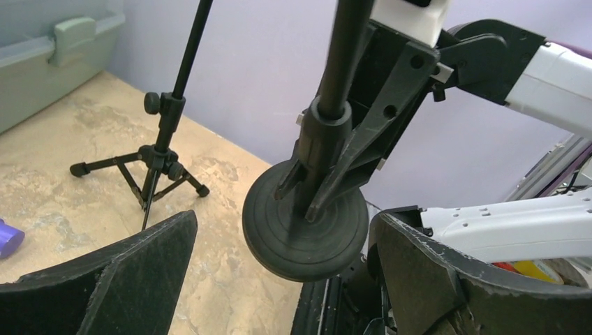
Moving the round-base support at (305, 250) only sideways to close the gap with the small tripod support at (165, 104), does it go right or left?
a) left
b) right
a)
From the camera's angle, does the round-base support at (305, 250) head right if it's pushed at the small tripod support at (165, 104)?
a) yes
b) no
b)
